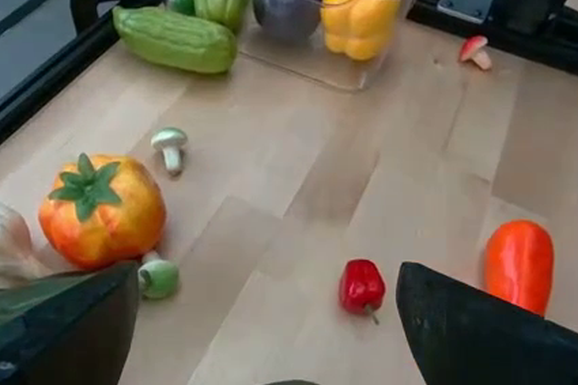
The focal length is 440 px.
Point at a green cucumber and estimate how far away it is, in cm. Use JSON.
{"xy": [178, 41], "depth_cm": 40.2}
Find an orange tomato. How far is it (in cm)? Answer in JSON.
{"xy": [102, 207], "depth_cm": 27.2}
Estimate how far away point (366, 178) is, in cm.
36.6
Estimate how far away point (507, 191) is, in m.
0.363
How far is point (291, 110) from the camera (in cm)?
40.8
